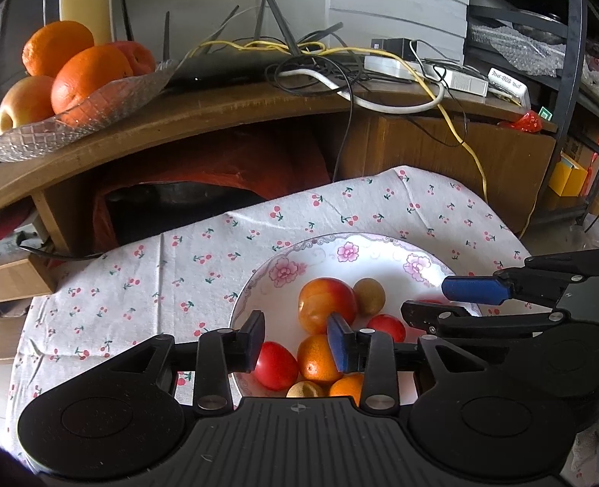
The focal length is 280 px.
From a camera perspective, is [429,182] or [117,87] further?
[429,182]

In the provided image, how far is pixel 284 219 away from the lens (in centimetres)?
30.3

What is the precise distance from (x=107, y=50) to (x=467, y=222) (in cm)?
41.8

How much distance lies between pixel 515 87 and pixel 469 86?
154 millimetres

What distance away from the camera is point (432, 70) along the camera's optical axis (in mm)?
412

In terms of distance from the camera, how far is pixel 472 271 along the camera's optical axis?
0.815 ft

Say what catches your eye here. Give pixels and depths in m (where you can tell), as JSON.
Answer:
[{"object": "red tomato", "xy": [277, 365], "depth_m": 0.158}, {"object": "white flowered plate", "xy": [375, 247], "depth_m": 0.239}, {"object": "large red-orange fruit", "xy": [326, 305]}, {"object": "wooden shelf", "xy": [261, 109], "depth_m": 0.242}, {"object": "small orange", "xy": [318, 359], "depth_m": 0.161}]

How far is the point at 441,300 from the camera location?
0.677 feet

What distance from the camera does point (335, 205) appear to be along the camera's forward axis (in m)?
0.306

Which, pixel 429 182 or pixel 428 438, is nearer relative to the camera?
pixel 428 438

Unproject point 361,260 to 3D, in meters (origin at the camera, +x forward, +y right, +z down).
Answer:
(0.242, 0.054, 0.014)

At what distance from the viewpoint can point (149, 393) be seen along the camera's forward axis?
57 millimetres

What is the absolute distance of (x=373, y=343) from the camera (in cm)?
9.3

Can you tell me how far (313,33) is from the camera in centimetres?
38.2

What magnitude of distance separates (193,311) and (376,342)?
7.08 inches

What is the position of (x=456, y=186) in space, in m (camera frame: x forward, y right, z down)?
(0.325, 0.203, -0.075)

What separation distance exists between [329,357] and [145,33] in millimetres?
641

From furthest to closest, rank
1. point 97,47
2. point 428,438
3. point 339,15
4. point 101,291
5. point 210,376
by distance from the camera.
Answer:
point 339,15 > point 101,291 > point 97,47 > point 210,376 > point 428,438
